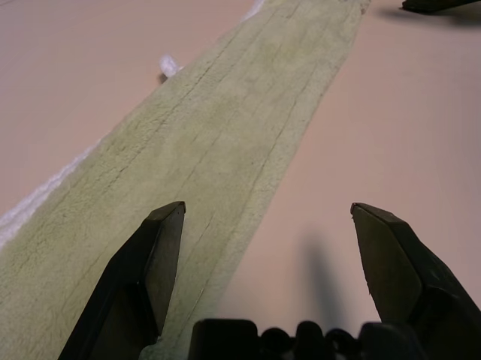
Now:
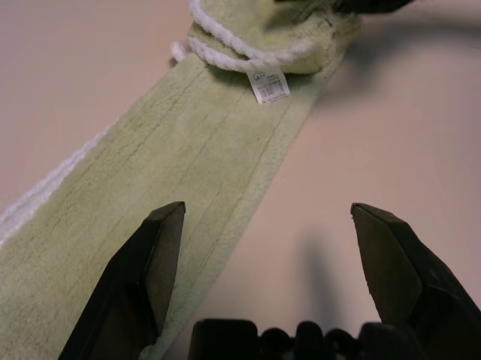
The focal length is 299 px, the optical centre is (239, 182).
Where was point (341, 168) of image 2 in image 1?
[343, 193]
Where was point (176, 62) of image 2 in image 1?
[166, 78]
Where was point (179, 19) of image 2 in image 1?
[168, 34]
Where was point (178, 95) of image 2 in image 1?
[165, 115]
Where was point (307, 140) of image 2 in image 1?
[306, 162]
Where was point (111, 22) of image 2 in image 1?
[97, 37]
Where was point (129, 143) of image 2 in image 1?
[111, 169]
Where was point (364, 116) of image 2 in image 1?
[365, 135]
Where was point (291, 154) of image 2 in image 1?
[289, 178]
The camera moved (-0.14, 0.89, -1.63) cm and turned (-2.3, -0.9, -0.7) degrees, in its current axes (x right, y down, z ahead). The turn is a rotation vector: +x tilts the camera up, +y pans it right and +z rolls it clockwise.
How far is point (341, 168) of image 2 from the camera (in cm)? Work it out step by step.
Same point in image 1: (343, 193)
Lens distortion: small
With the camera's turn undone = (343, 193) rotated by (2.3, 0.9, 0.7) degrees = (348, 182)
Parallax in y = 182 - 168 = 14 px
Pixels from centre = 182 - 182 = 0 px
Depth = (focal length × move down - pixels from centre × move ahead) / parallax = (299 × 0.89 - 0 × (-1.63)) / 14 = (266.11 - 0) / 14 = 266.11 / 14 = 19.0 cm
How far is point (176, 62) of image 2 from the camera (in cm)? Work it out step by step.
Same point in image 1: (166, 78)
Lens distortion: small
With the camera's turn undone = (166, 78) rotated by (2.3, 0.9, 0.7) degrees = (171, 64)
Parallax in x = 171 - 176 = -5 px, too small to triangulate
Estimated depth ≈ 24.1 cm
